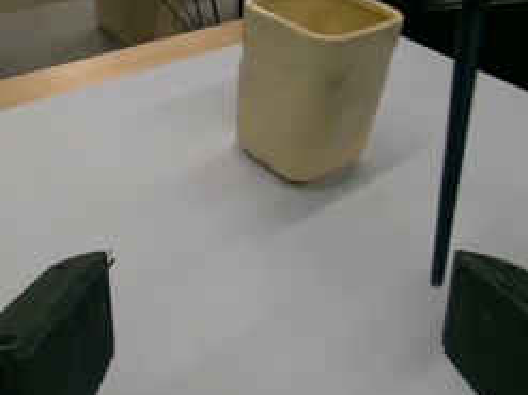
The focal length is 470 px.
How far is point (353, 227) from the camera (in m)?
0.31
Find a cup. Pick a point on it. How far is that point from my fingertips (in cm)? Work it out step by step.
Where the fingertips would meet: pixel (270, 282), depth ≈ 11.4 cm
Cup: pixel (319, 82), depth ≈ 27.6 cm
Ahead = object depth − fingertip depth = 27.6 − 11.4 = 16.2 cm
Right of the fingertips ≈ 4.3 cm
Down from the fingertips ≈ -10.9 cm
Straight-line distance = √(ahead² + right² + down²) = √(16.2² + 4.3² + (-10.9)²) = 20.0 cm
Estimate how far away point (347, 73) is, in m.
0.28
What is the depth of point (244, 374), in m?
0.23
